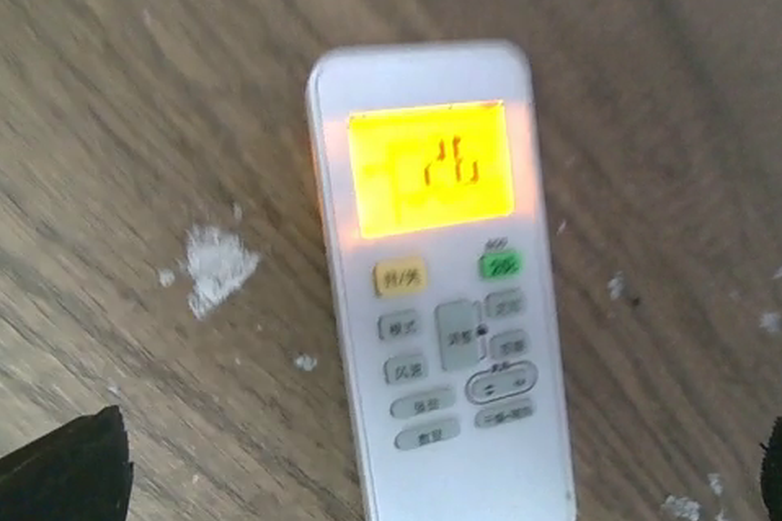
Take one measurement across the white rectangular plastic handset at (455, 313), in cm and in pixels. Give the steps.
Real span ≈ 5.4 cm
Endpoints: (339, 327), (554, 303)
Apparent span = sqrt((554 - 339)^2 + (327 - 303)^2) = 216 px
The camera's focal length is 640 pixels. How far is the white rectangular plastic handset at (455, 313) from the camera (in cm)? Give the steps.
Distance = focal length * real span / apparent span = 640 * 5.4 / 216 = 16.0 cm
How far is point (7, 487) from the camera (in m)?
0.07
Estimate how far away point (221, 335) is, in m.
0.15
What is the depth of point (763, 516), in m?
0.09
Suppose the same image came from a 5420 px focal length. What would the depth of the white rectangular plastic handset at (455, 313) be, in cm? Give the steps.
Distance = focal length * real span / apparent span = 5420 * 5.4 / 216 = 135.5 cm
